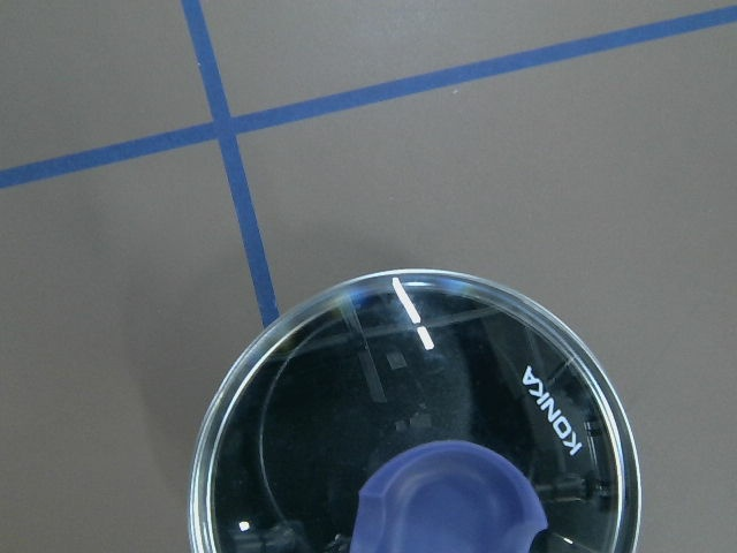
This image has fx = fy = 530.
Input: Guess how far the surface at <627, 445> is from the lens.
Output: around 236 mm
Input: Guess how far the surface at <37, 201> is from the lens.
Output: around 286 mm
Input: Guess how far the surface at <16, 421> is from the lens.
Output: around 281 mm
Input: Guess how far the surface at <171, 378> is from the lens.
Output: around 287 mm
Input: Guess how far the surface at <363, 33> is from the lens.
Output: around 300 mm
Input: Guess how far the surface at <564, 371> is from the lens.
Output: around 241 mm
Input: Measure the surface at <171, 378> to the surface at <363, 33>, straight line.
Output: around 217 mm
